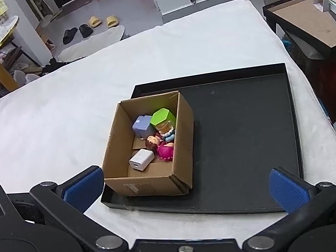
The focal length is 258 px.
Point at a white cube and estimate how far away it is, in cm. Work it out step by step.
Position in the image: (141, 160)
Opposite edges: (132, 168), (150, 150)
Apparent size = √((150 - 132)² + (168 - 150)²) = 25 px
Physical size ≈ 5.1 cm
Depth = focal length × physical size / apparent size = 258 × 5.1 / 25 = 52.6 cm
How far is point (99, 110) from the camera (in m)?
0.69
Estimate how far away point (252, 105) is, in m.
0.55
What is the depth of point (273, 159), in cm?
44.8
